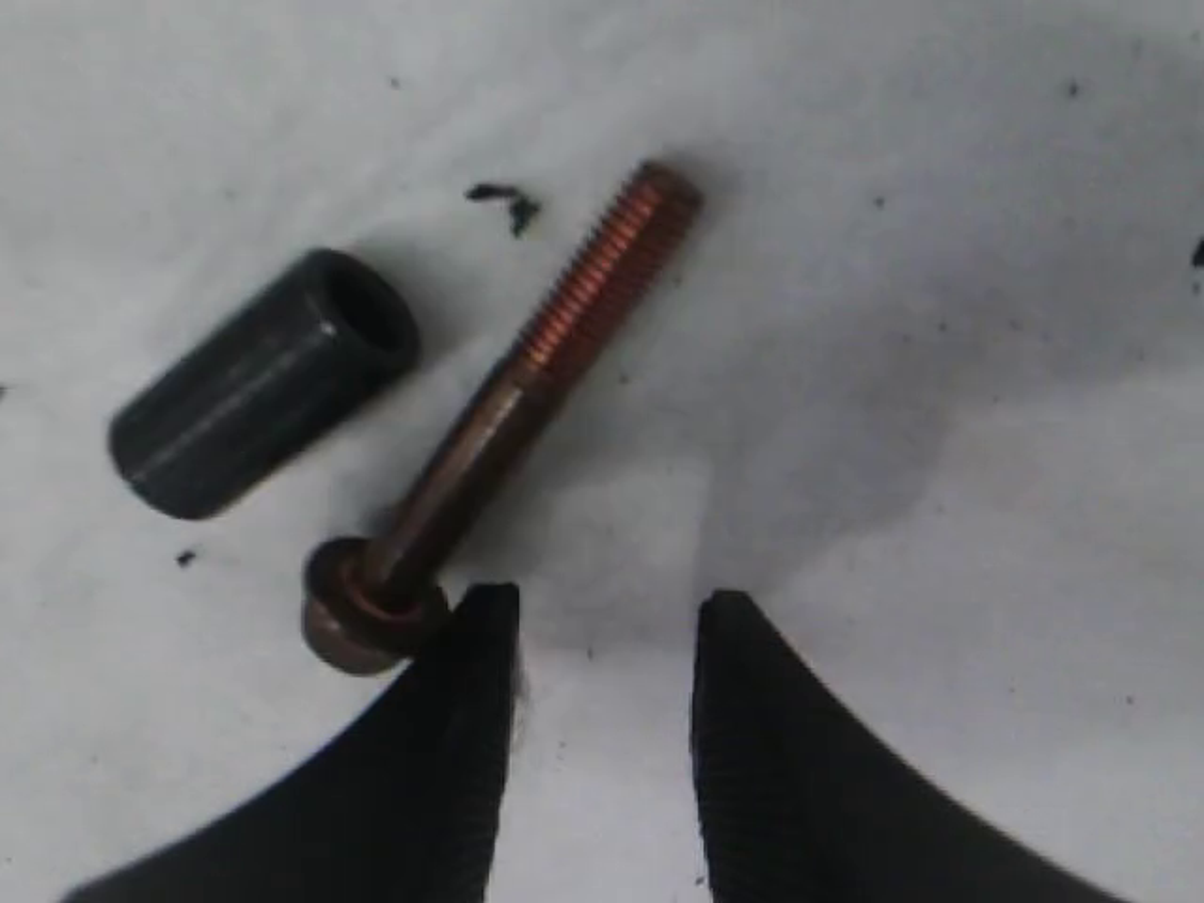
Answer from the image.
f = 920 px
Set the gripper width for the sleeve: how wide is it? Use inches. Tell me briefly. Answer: roughly 0.6 inches
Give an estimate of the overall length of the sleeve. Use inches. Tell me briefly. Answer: Around 1.5 inches long.
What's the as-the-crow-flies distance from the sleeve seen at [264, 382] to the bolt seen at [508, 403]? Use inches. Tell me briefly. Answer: They're about 1.1 inches apart.
